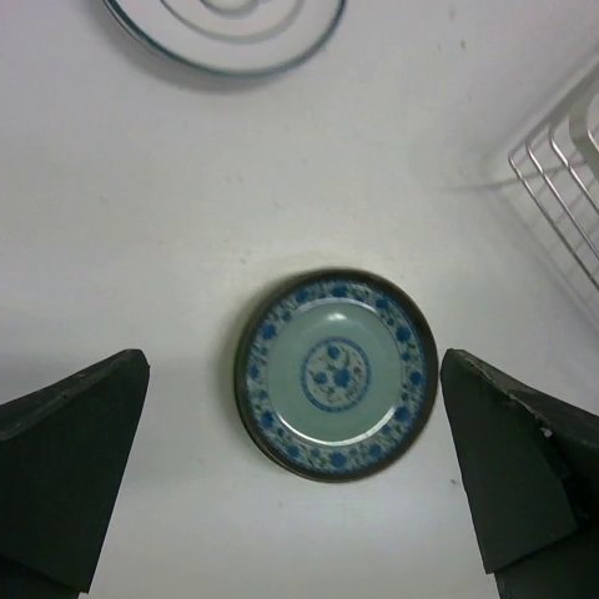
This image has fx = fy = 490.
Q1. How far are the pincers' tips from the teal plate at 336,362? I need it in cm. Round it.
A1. About 20 cm from the teal plate at 336,362.

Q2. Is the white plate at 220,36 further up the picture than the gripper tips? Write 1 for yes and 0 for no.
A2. 1.

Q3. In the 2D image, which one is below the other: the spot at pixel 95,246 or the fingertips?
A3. The fingertips appear below the spot at pixel 95,246 in the 2D image.

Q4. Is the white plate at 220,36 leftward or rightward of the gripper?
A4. Left for the white plate at 220,36.

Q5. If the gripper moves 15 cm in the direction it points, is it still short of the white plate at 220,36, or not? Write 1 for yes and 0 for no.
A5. 1

